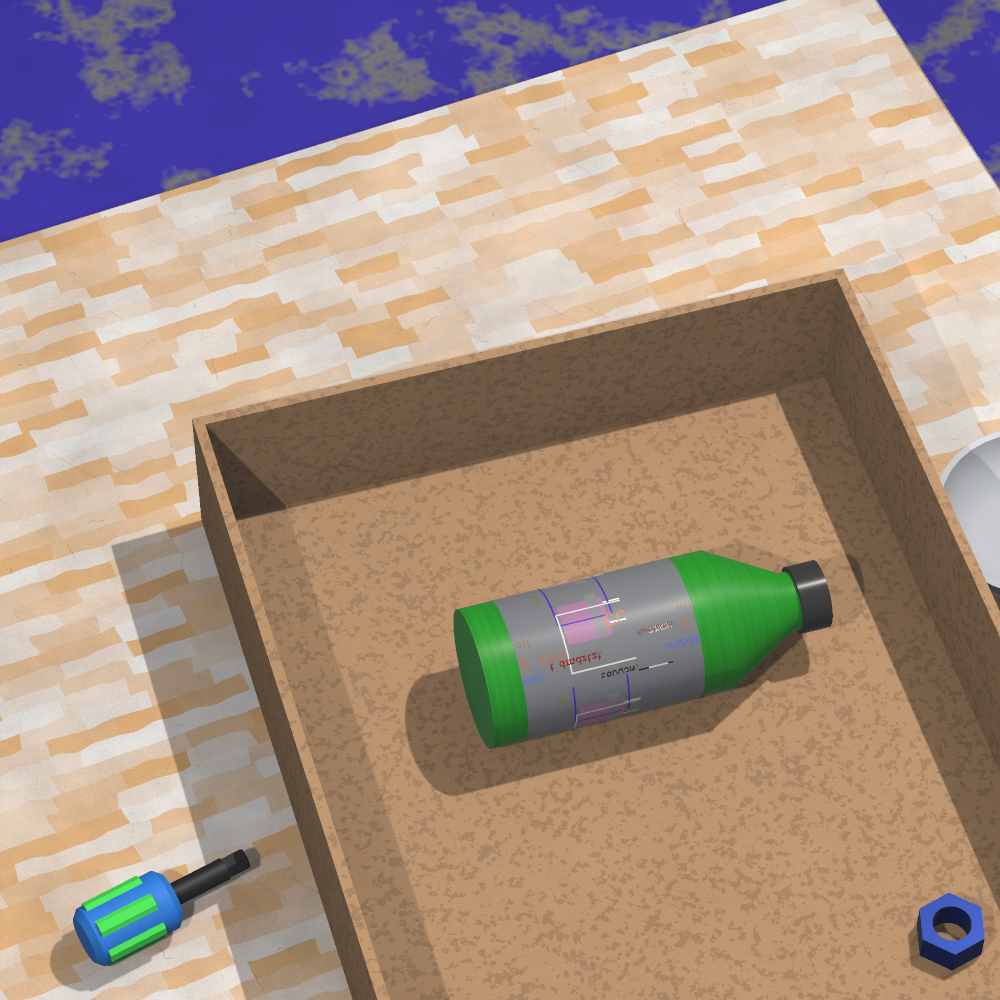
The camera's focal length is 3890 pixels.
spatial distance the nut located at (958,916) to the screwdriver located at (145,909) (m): 0.34
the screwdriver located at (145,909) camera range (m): 1.60
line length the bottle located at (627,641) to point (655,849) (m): 0.09
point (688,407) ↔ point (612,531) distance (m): 0.08
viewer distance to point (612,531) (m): 1.74
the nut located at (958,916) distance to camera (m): 1.62
